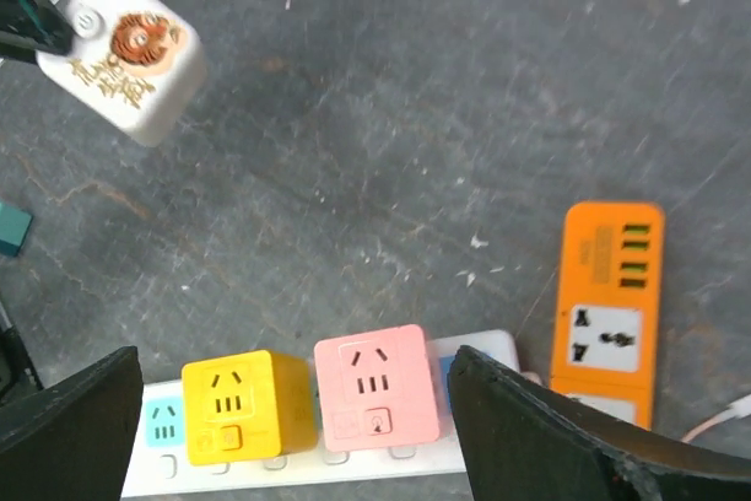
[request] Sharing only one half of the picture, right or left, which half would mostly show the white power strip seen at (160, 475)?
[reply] Left.
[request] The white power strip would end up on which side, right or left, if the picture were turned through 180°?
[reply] Right.
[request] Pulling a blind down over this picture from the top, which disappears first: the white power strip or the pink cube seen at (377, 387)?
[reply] The pink cube.
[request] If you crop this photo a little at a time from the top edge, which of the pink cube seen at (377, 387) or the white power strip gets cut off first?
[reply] The pink cube.
